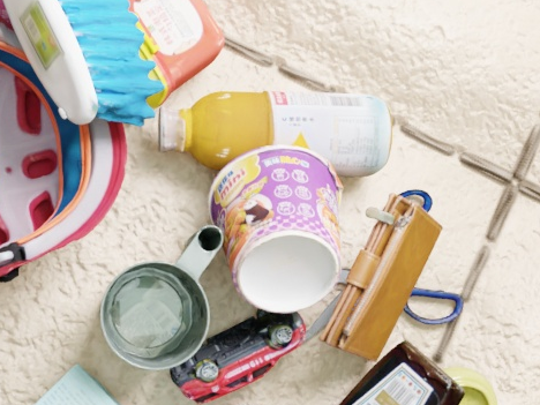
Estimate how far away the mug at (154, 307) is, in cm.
85.1
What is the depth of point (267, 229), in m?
0.789
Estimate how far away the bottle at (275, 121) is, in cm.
87.1
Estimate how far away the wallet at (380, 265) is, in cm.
86.1
